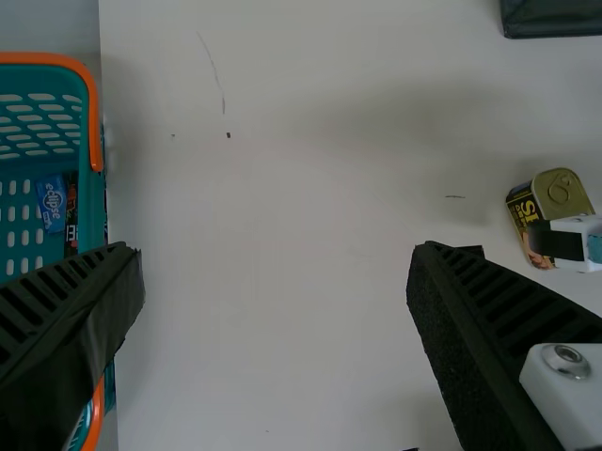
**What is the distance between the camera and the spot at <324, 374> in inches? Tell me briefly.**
13.9 inches from the camera.

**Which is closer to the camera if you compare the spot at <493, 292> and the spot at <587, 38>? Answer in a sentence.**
The spot at <493, 292> is closer.

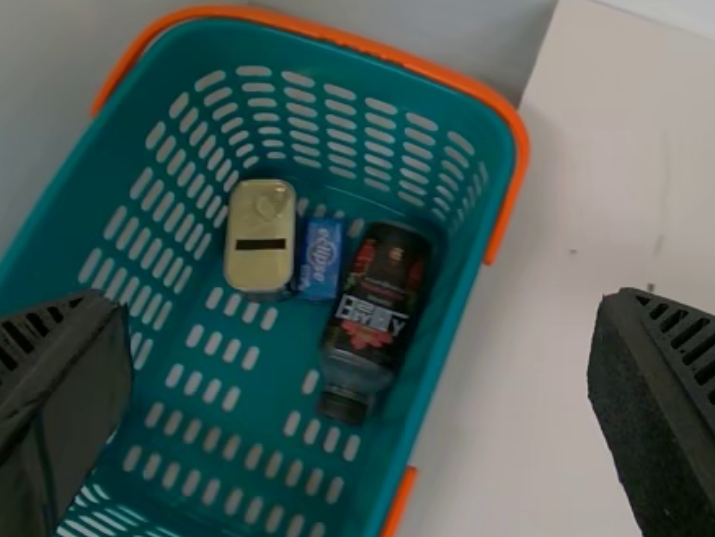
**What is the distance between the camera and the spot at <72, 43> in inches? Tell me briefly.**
20.3 inches from the camera.

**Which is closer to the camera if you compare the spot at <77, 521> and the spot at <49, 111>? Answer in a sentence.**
The spot at <77, 521> is closer.

